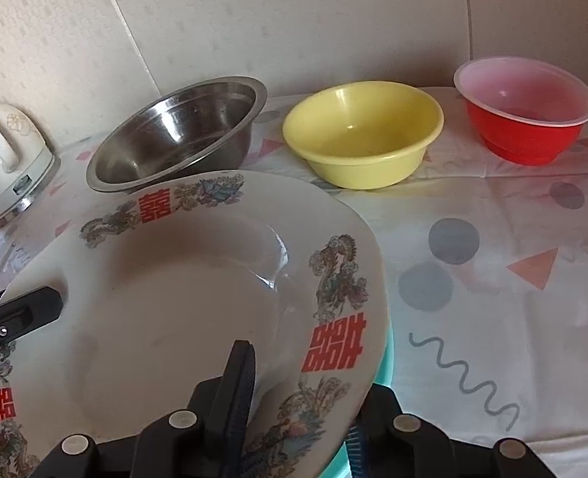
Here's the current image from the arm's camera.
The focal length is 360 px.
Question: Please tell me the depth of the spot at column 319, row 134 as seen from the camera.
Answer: 0.279 m

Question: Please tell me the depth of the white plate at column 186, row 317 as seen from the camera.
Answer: 0.165 m

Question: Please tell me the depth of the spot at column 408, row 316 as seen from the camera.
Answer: 0.177 m

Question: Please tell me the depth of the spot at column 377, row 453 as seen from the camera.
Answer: 0.070 m

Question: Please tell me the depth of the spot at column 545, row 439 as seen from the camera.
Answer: 0.113 m

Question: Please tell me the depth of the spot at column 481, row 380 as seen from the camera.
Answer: 0.143 m

